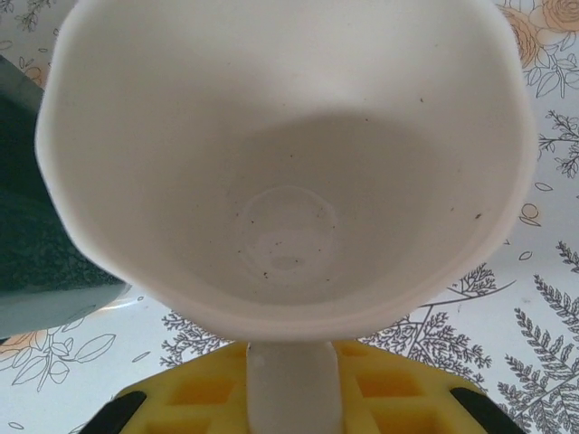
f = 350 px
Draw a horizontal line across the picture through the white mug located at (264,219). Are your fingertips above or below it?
Below.

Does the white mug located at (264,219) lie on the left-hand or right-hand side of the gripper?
Left.

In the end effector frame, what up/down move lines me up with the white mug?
0.9 cm up.

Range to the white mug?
14.7 cm.

